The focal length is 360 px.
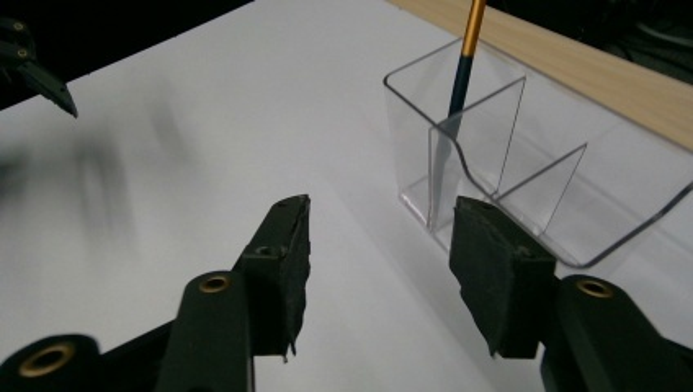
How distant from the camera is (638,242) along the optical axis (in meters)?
0.139

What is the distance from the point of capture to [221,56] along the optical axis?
453mm

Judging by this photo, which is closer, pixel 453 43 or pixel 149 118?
pixel 453 43

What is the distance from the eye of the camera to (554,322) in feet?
0.227

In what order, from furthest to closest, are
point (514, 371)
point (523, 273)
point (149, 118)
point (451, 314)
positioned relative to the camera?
1. point (149, 118)
2. point (451, 314)
3. point (514, 371)
4. point (523, 273)

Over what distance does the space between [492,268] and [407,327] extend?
0.478 feet

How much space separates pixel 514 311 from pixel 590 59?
39.8 centimetres

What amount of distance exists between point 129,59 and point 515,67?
0.508 m

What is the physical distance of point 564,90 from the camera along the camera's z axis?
302 millimetres

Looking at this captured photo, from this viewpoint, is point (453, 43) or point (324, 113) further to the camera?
point (324, 113)

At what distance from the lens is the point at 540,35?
1.313 ft

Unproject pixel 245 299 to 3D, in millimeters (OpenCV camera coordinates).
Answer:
(-18, 19, 64)

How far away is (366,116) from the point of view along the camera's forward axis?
33.0 cm

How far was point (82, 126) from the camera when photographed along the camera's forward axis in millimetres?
414

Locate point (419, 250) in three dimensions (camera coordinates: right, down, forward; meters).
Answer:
(0.049, 0.037, 0.238)

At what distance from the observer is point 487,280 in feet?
0.263
